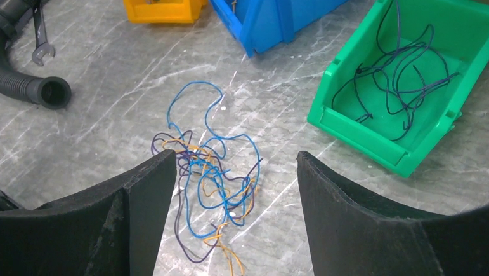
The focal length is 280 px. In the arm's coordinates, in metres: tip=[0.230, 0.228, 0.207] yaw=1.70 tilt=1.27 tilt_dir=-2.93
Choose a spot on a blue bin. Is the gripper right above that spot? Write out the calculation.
Blue bin: at (288, 0)
Spot straight below the gripper: (285, 200)
Offset right in the image ≈ 0.029 m
Offset up in the image ≈ 0.221 m
Image right, in the arm's axes = (cos(yaw), sin(yaw)) = (cos(1.70), sin(1.70)) = (-0.129, 0.992)
Image up, in the arm's axes = (-sin(yaw), cos(yaw)) = (-0.992, -0.129)
Move = offset right * image right + offset up * image up = 0.029 * (-0.129, 0.992) + 0.221 * (-0.992, -0.129) = (-0.223, 0.000) m
New position = tip + move = (0.230, 0.228) + (-0.223, 0.000) = (0.007, 0.228) m
Distance to move = sqrt((-0.223)^2 + 0.000^2) = 0.223 m
Lined up (within 0.02 m)? 0.223 >= 0.02, so no
